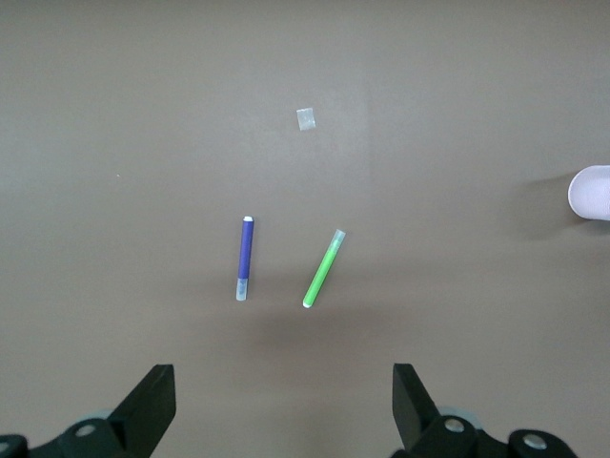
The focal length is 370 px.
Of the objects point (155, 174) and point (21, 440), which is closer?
point (21, 440)

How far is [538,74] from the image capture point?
0.54 metres

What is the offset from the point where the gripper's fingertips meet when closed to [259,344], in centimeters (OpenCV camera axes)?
(-6.7, 11.8, 43.0)

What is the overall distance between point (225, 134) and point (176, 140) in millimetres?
75

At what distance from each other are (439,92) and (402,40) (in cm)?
9.2

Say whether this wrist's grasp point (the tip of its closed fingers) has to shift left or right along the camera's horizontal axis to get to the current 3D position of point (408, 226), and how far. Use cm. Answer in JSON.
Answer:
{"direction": "right", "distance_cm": 16.4}

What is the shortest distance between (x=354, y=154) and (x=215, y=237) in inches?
9.73

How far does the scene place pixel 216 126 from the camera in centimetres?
55.4

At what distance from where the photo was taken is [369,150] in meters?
0.55

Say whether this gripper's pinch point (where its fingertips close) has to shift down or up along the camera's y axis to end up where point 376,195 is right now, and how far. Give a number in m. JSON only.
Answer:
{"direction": "up", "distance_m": 0.120}

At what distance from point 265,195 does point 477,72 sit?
361mm

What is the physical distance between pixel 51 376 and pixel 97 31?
55.2 centimetres

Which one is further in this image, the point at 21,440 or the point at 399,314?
the point at 399,314

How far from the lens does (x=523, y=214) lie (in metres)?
0.56

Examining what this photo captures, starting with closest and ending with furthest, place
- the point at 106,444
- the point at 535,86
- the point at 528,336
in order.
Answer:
the point at 106,444 < the point at 535,86 < the point at 528,336

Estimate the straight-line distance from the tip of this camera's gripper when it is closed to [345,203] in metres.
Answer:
0.42

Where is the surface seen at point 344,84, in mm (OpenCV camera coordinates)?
(54, -219, 543)

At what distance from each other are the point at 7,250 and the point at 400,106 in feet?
2.15

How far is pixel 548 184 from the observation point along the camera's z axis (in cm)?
55.5

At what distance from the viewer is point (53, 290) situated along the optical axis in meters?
0.59

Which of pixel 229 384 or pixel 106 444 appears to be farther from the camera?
pixel 229 384

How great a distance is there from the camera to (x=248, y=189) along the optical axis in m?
0.56

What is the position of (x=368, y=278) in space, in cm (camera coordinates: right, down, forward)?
(9.4, 7.0, 57.8)

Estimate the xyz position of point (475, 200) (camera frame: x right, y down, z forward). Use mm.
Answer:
(255, -49, 560)

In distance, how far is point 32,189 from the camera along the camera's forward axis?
570mm

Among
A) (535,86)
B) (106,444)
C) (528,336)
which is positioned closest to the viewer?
(106,444)

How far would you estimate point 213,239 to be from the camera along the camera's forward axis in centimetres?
57.5
